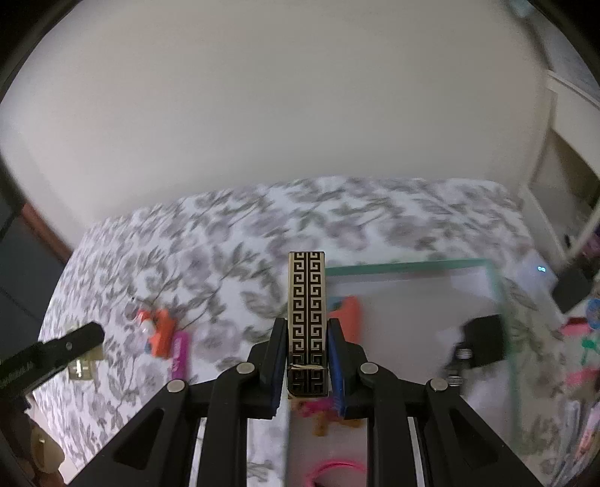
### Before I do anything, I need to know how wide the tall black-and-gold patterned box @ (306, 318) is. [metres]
0.019 m

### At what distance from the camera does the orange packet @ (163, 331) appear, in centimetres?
26.3 cm

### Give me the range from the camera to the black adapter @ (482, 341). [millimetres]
169 mm

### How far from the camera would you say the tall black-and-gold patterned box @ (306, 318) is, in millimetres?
116 mm

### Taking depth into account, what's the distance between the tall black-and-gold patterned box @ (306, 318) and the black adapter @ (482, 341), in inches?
7.5 in

